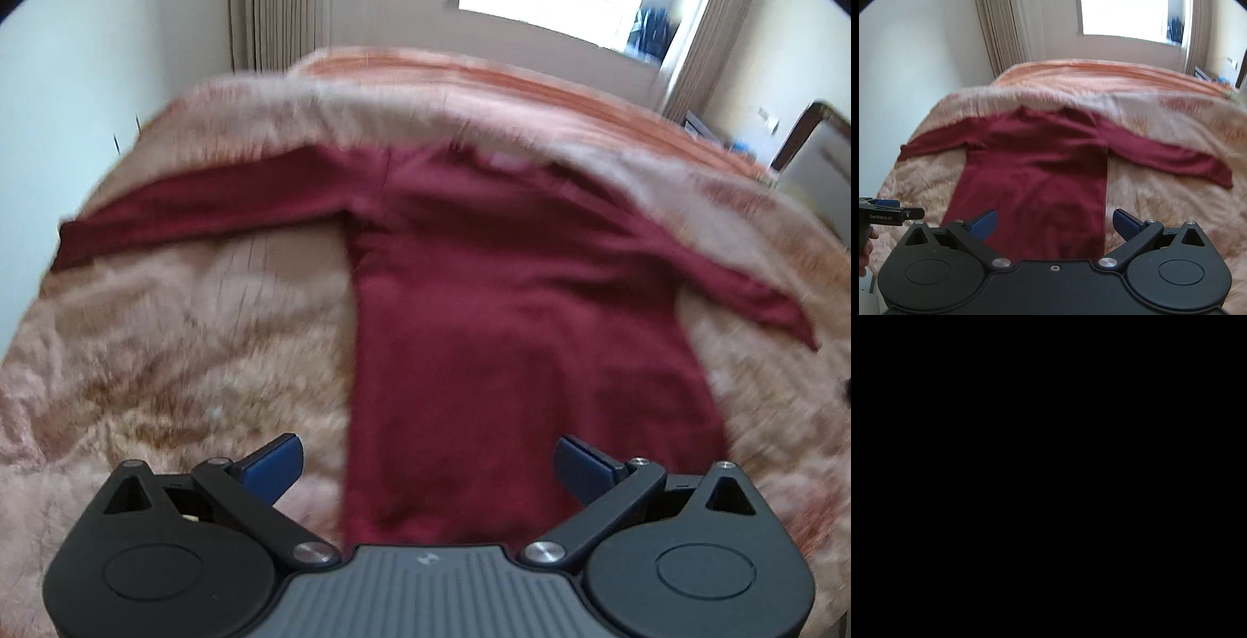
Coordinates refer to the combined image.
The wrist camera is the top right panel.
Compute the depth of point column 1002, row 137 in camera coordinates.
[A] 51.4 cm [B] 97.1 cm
[A]
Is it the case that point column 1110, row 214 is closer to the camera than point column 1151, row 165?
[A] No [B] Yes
[B]
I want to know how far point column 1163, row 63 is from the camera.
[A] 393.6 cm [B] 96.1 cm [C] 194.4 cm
[C]
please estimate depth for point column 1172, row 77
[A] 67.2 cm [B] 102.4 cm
[B]
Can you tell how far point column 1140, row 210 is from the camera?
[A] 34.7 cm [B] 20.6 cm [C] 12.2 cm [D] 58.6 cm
[A]
